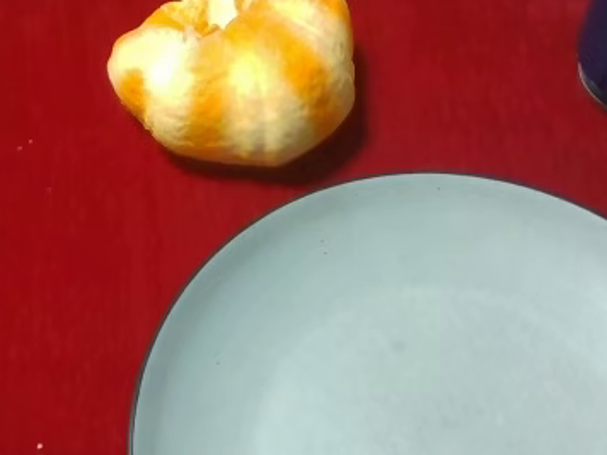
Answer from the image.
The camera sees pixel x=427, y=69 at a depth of 19.0 in.
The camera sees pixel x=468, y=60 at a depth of 19.2 in.
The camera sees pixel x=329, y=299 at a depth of 15.9 in.
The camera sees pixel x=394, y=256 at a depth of 16.3 in.
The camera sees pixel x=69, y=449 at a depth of 14.6 in.
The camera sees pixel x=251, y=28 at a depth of 16.8 in.
